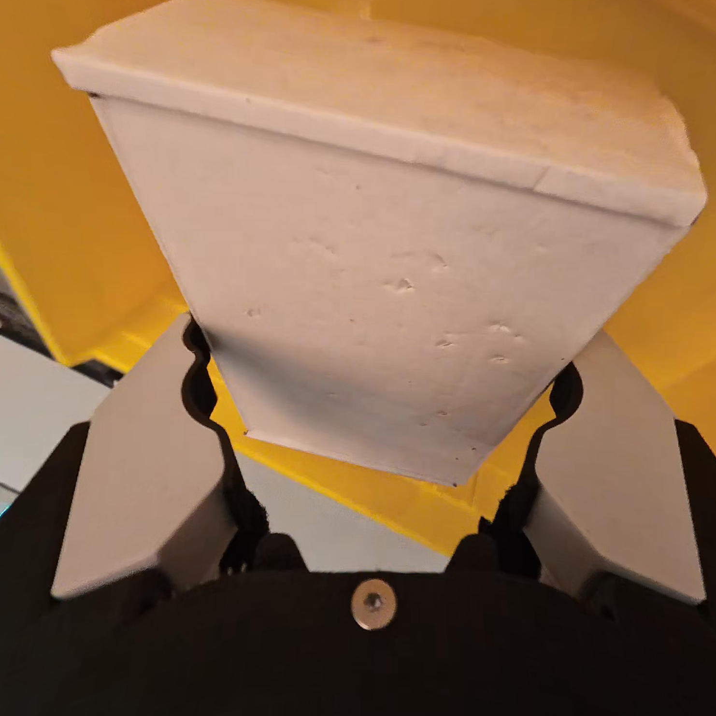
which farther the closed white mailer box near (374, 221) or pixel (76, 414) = Pixel (76, 414)
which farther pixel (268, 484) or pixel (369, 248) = Pixel (268, 484)
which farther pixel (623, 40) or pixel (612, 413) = Pixel (623, 40)
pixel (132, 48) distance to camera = 6.5 centimetres
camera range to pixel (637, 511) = 6.3 centimetres
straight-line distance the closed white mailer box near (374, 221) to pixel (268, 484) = 272.9 centimetres
